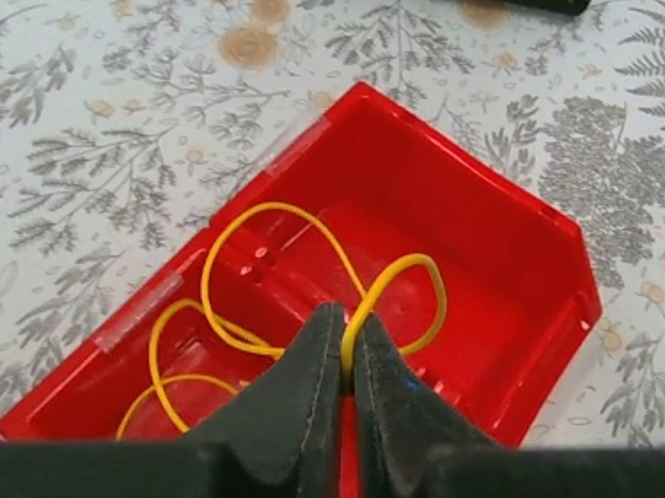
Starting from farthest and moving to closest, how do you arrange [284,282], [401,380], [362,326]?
[284,282], [362,326], [401,380]

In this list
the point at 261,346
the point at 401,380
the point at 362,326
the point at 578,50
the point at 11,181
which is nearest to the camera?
the point at 401,380

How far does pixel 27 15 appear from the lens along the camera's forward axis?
1.533 feet

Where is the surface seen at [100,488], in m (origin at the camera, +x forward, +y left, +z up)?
(0.033, 0.011, -0.011)

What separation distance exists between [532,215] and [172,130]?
8.95 inches

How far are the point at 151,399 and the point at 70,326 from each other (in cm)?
6.8

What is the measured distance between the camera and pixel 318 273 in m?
0.401

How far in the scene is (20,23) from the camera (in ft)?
1.517

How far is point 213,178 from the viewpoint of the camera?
0.425 metres

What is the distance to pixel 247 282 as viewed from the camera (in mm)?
312

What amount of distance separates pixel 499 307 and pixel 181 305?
0.188 meters

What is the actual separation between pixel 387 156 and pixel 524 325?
125 mm

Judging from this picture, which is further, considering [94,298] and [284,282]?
[94,298]

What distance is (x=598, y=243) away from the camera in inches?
17.19

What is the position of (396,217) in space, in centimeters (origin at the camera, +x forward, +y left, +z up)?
(41.9, -3.9, 1.9)

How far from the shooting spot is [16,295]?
37.8cm

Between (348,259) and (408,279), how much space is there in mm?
39

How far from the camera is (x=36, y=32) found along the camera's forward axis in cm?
46.1

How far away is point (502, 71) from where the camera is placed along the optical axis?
494mm

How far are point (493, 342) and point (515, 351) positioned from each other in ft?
0.054

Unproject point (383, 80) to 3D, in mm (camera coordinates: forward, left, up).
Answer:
(477, -36, 116)

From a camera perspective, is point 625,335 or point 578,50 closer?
point 625,335

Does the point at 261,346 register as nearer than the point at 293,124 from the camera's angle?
Yes
